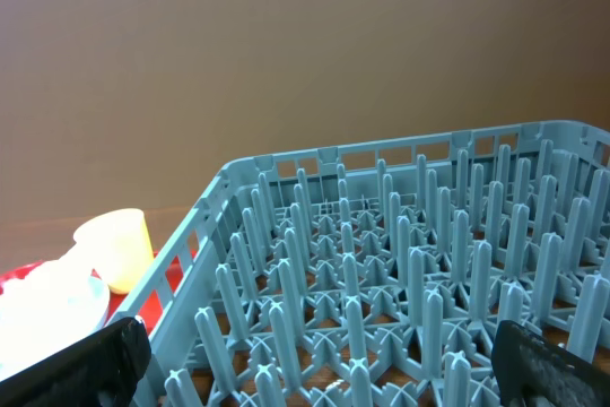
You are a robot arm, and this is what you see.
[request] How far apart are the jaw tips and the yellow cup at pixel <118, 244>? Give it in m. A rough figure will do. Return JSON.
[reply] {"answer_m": 0.37}
